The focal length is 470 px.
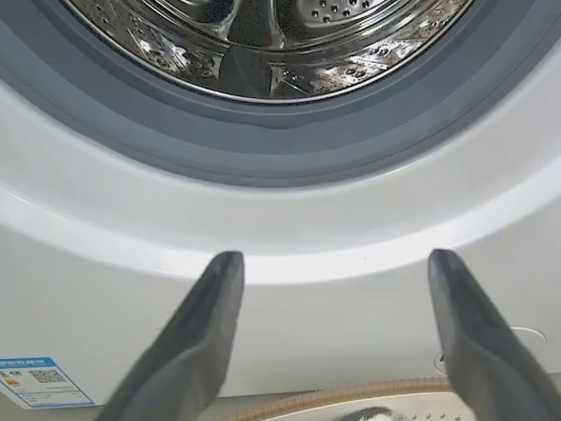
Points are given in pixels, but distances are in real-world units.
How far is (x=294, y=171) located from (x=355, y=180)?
42mm

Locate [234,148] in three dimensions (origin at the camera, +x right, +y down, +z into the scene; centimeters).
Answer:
(-2.9, -4.0, 31.2)

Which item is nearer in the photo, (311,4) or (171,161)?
(171,161)

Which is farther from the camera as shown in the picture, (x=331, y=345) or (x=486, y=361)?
(x=331, y=345)

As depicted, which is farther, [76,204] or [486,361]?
[76,204]

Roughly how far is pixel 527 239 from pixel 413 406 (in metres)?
0.172

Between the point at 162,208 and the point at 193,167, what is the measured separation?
0.046 meters

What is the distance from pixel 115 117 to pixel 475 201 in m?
0.243

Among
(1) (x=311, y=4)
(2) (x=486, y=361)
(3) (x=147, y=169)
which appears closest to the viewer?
(2) (x=486, y=361)

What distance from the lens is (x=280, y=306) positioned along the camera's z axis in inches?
15.14

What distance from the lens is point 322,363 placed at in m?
0.460

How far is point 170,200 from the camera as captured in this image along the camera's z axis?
334mm

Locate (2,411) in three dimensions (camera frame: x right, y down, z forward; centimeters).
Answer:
(-31.8, 23.1, 56.2)

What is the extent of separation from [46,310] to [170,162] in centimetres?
17.9

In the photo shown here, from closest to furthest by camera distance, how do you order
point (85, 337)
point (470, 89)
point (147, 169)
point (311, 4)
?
point (470, 89) < point (147, 169) < point (85, 337) < point (311, 4)

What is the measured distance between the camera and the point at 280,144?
0.322 metres

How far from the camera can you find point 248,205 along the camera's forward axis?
336mm

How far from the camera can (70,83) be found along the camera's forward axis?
10.87 inches

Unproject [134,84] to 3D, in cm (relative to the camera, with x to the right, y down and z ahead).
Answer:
(-9.9, -8.6, 34.3)

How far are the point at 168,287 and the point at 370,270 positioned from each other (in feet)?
0.504

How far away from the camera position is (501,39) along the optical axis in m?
0.252

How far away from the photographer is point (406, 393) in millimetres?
376

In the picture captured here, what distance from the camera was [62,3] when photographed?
33.2cm
